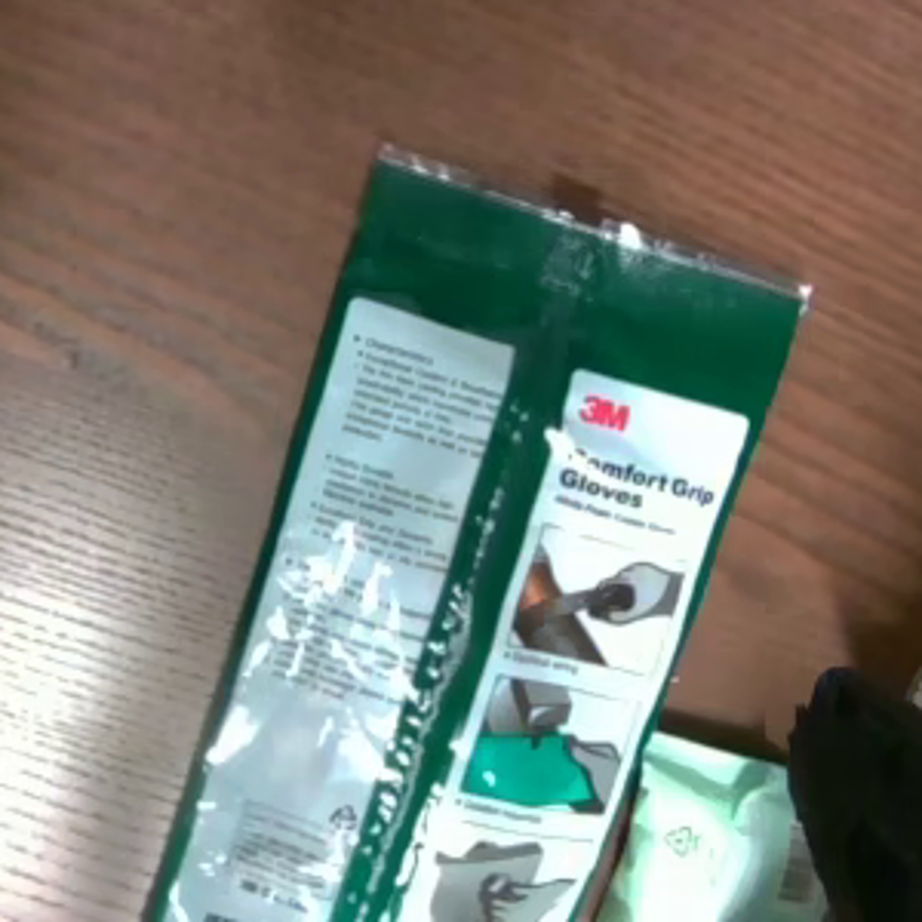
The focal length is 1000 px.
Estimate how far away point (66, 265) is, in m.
0.287
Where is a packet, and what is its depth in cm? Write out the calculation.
Location: (551, 354)
Edges: (268, 532), (672, 663)
Span in pixels = √((672 − 268)² + (663 − 532)²) = 425 px
True span ≈ 13.4 cm
Depth = focal length × true span / span in pixels = 1000 × 13.4 / 425 = 31.5 cm
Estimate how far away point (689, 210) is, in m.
0.308
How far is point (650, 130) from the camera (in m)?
0.303
